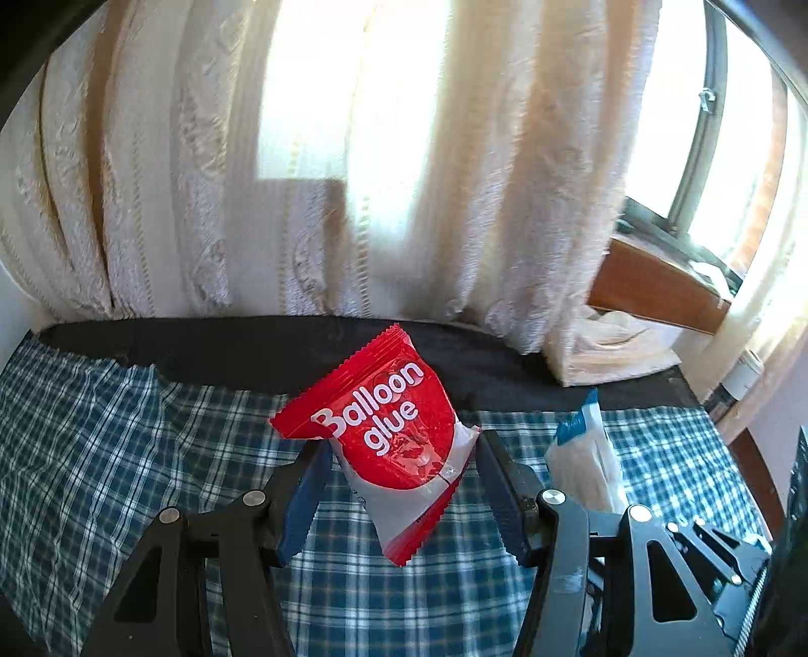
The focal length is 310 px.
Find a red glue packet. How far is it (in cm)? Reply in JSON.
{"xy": [402, 446], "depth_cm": 10.7}
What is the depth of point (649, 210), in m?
0.426
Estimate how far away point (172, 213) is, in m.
0.200
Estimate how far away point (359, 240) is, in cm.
24.1
